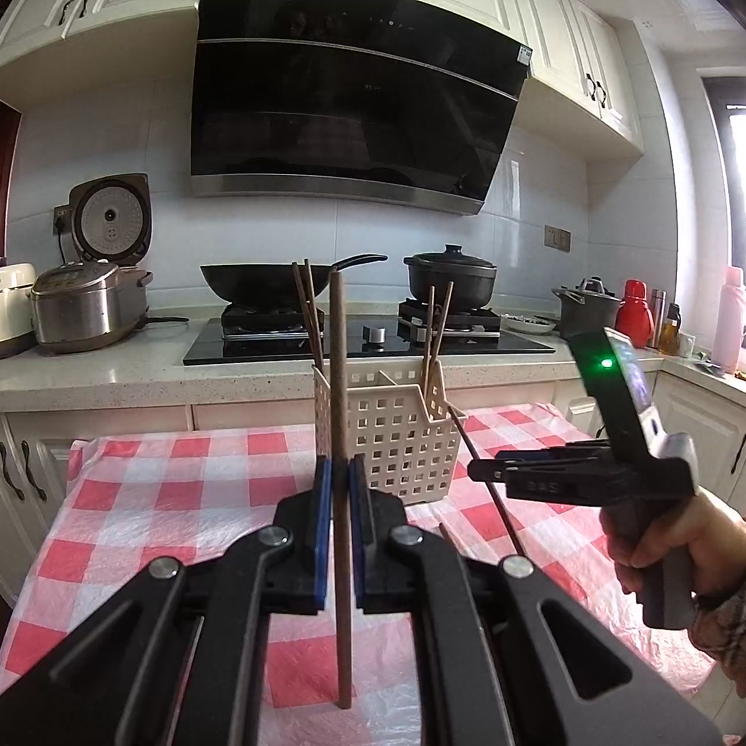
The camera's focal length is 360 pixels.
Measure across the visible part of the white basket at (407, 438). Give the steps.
Actual size: about 16.2 cm
Opposite edges: (401, 360), (406, 504)
Apparent size = sqrt((406 - 401)^2 + (504 - 360)^2) = 144 px
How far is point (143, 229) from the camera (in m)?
0.801
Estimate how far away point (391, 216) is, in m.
1.062
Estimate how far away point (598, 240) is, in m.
1.227
